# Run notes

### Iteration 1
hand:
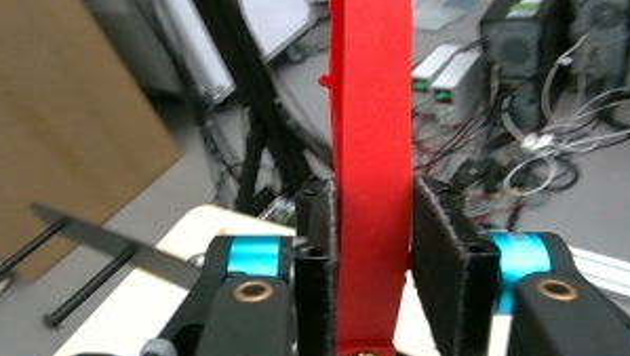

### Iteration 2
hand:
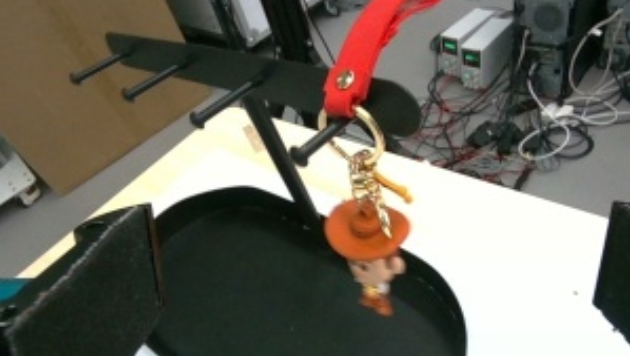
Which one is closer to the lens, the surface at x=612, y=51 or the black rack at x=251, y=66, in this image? The black rack at x=251, y=66.
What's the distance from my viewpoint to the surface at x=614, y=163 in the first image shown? 114 centimetres.
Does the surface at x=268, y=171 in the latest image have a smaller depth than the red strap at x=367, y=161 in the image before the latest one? No.
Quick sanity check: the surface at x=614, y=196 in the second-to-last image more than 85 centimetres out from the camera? Yes.
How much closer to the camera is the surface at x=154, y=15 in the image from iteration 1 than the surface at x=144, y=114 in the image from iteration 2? 59 centimetres.
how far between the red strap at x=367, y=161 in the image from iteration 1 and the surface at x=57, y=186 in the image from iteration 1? 172 centimetres.
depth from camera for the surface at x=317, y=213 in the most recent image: 34 centimetres.
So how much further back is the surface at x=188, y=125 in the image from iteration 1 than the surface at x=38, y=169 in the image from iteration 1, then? 57 centimetres.
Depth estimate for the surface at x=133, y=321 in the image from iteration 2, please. 8 centimetres.
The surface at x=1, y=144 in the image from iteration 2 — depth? 186 centimetres.
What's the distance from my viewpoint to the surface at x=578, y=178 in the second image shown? 111 centimetres.
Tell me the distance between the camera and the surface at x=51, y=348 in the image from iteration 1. 132 centimetres.
